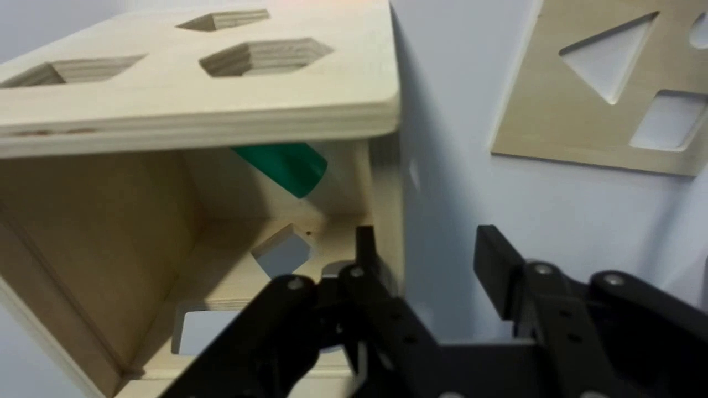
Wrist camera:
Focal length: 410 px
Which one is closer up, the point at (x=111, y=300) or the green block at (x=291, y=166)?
The point at (x=111, y=300)

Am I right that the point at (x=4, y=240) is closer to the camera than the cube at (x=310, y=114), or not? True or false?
False

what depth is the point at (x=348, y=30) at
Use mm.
145 mm

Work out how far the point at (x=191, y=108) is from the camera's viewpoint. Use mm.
95 mm

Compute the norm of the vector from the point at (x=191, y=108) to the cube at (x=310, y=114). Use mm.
28 mm

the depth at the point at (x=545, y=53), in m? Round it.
0.21 m

